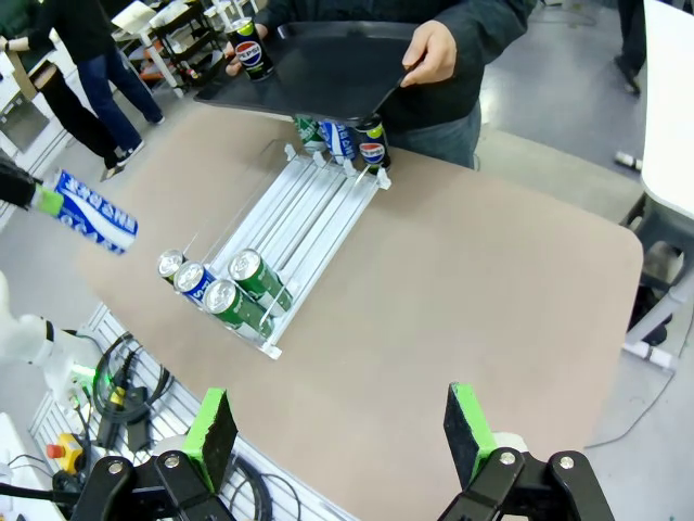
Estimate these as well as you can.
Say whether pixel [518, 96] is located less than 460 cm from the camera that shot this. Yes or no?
Yes

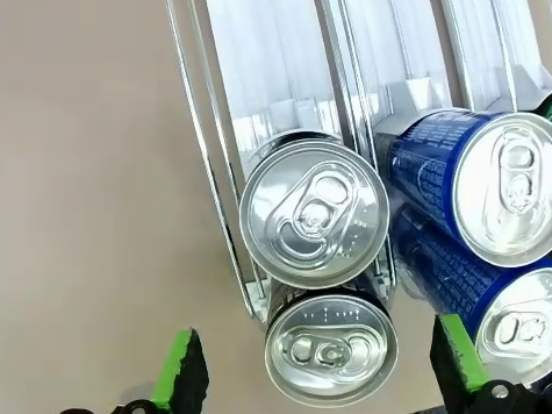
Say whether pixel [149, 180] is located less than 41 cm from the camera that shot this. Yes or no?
Yes

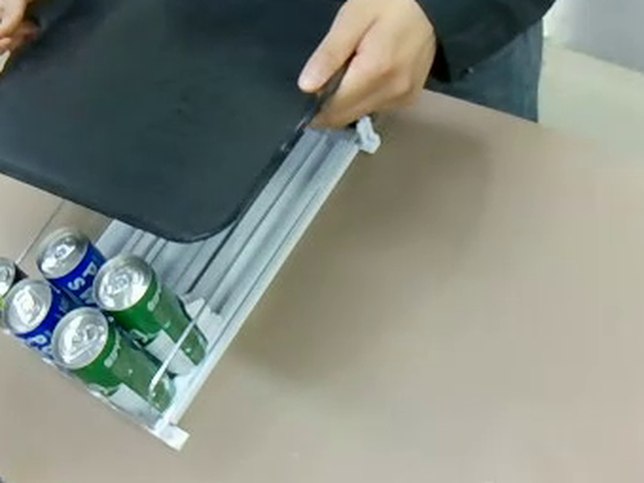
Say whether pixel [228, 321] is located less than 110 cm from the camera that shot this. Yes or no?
Yes

